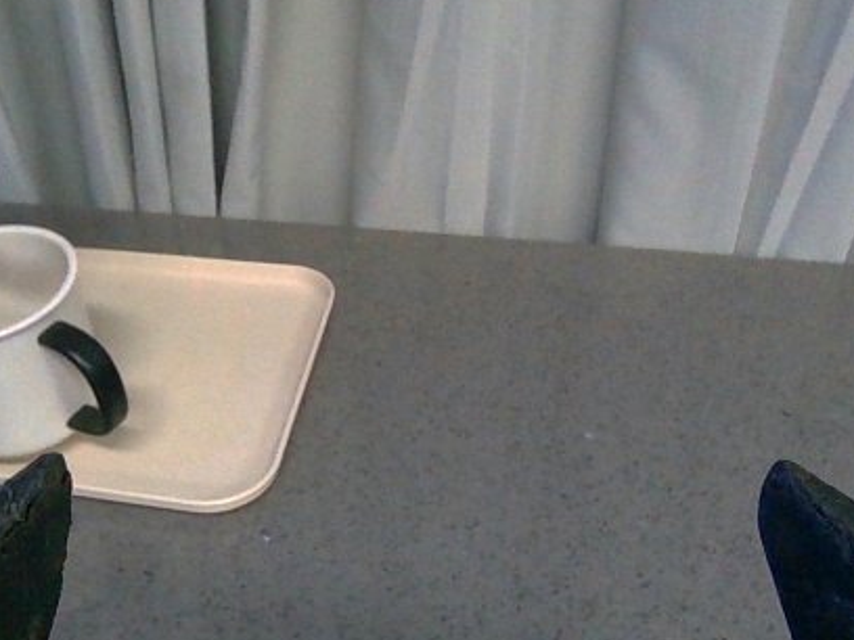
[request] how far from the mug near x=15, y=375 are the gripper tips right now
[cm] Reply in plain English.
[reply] The mug near x=15, y=375 lies roughly 35.1 centimeters from the fingertips.
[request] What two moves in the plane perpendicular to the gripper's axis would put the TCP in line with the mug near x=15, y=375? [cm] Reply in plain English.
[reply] The in-plane displacement from the gripper axis to the mug near x=15, y=375 amounts to 17.1 centimeters to the left and 16.7 centimeters down.
